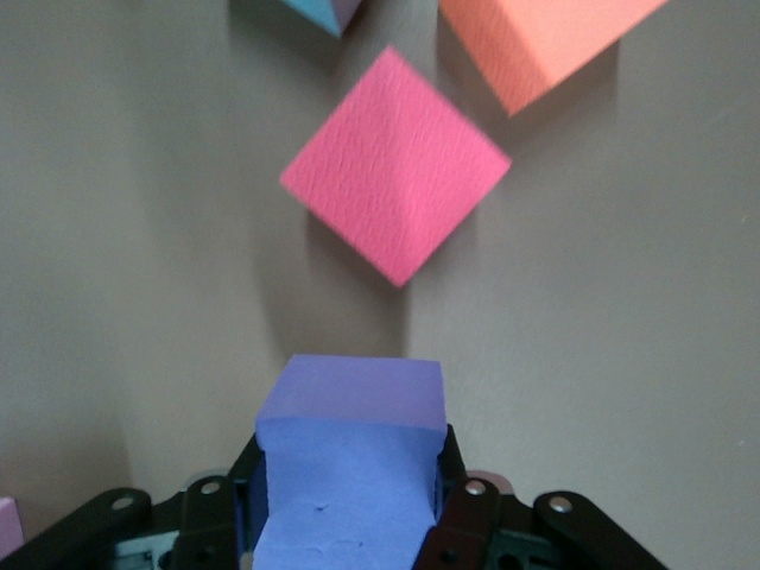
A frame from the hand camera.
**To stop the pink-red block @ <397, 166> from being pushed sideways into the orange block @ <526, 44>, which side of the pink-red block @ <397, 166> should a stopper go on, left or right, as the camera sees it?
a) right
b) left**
a

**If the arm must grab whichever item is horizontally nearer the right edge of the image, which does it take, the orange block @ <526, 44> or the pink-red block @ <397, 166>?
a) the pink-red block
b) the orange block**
b

